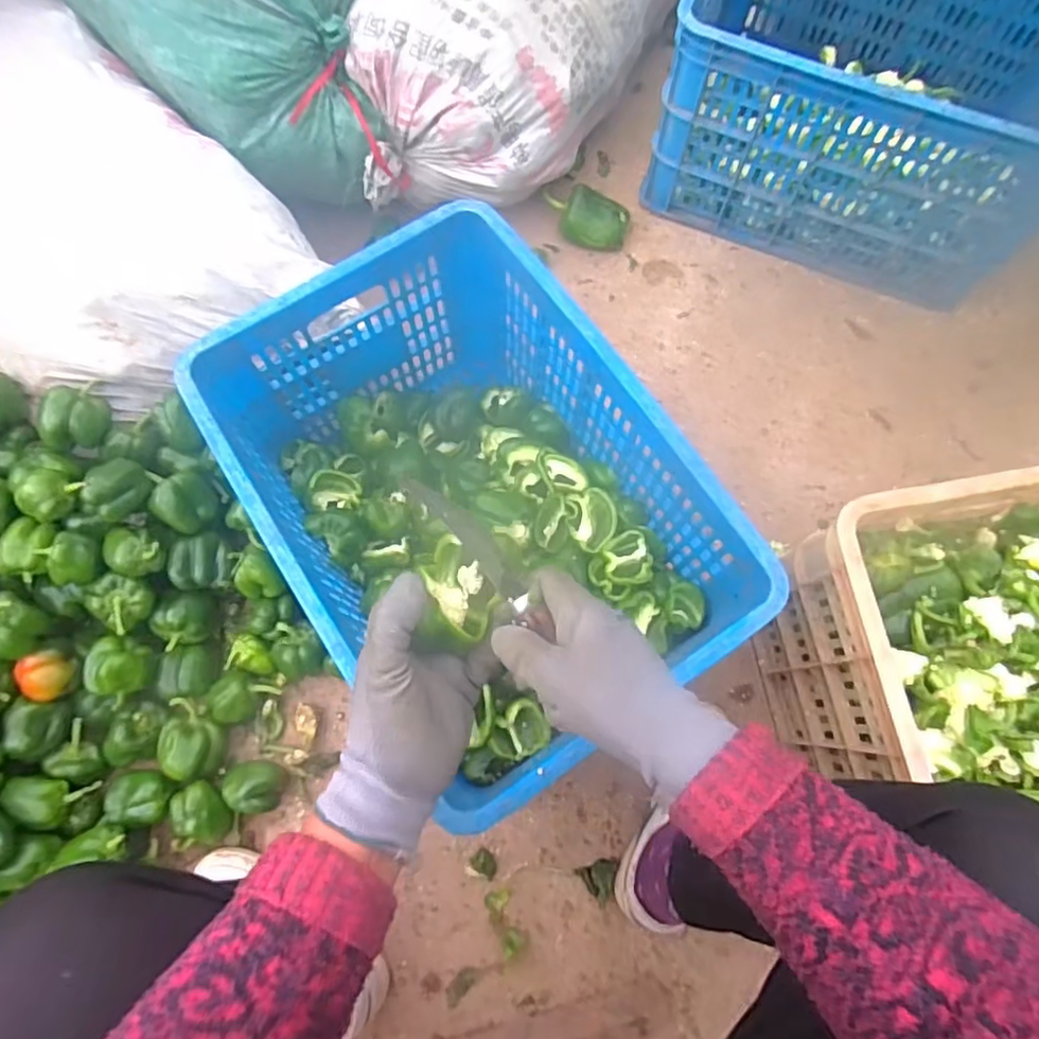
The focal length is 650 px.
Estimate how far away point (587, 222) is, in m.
0.938
